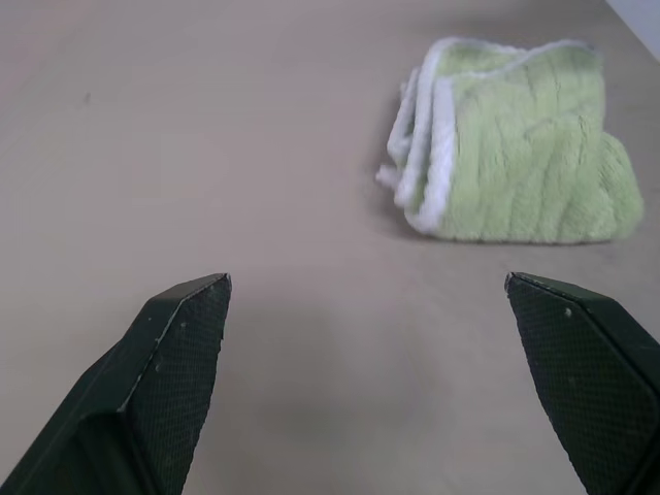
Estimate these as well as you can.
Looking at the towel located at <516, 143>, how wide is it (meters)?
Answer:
0.118 meters.
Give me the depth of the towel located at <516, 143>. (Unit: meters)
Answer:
0.189 meters.
